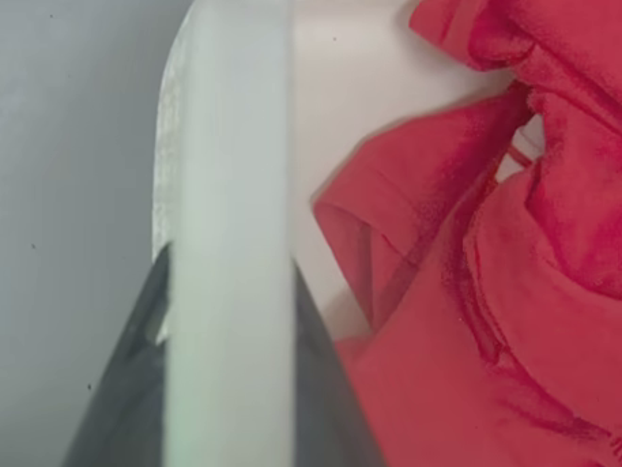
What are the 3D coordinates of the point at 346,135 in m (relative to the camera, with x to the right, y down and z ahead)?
(0.013, -0.038, 0.258)

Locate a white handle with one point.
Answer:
(232, 86)

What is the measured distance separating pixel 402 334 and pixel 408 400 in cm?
2.3

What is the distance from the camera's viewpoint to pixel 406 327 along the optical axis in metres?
0.237

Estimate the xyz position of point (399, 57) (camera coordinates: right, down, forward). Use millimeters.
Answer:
(33, -67, 258)

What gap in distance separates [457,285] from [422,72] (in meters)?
0.083

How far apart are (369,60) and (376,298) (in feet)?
0.298

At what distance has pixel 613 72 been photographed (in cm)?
22.1

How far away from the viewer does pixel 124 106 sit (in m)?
0.264

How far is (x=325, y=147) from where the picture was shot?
10.09 inches

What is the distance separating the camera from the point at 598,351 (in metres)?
0.226

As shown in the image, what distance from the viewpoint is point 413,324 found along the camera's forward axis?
237 millimetres

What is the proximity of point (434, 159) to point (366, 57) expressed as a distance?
4.7 cm

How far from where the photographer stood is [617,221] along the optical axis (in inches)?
9.00

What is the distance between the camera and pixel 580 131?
228 mm
